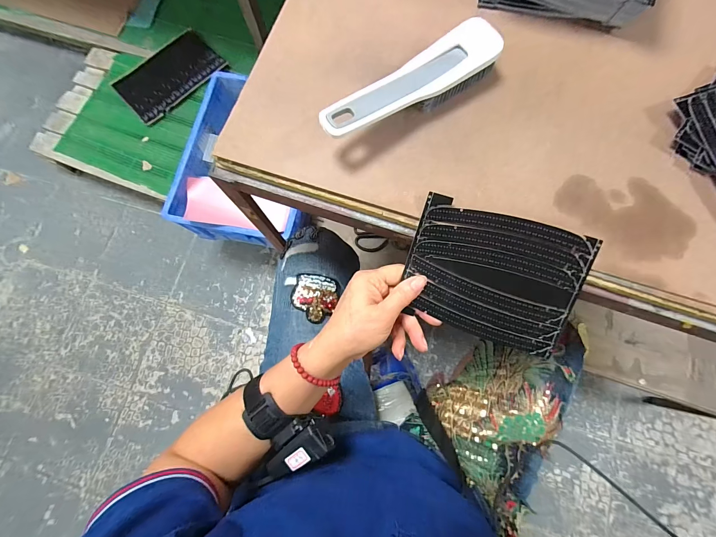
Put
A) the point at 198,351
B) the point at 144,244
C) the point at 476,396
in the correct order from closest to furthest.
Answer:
1. the point at 476,396
2. the point at 198,351
3. the point at 144,244

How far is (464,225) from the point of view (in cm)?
28.9

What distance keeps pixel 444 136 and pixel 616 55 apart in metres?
0.220

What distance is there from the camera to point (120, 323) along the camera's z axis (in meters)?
1.069

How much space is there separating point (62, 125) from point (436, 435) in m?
1.485

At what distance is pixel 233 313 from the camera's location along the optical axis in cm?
105.8

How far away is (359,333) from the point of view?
27.7 cm

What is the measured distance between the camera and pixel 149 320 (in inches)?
42.28

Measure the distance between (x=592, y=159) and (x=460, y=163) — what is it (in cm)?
13.2

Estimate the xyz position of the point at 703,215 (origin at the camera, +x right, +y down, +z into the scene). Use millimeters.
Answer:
(325, -49, 292)

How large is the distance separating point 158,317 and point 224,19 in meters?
1.193

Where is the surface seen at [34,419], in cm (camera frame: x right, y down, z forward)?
(-108.4, 50.6, 103.8)

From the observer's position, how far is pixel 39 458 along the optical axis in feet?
3.358

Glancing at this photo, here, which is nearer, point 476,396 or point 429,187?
point 429,187

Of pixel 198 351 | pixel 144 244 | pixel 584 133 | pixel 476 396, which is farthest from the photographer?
pixel 144 244

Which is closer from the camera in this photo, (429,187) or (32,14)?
(429,187)

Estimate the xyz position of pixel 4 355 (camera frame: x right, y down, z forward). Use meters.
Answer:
(-1.244, 0.307, 1.091)

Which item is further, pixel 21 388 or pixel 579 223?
pixel 21 388

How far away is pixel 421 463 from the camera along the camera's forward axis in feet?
1.155

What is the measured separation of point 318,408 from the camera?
0.441m

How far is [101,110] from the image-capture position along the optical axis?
3.576 feet

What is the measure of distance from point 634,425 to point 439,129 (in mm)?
1130

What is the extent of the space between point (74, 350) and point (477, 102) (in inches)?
55.50
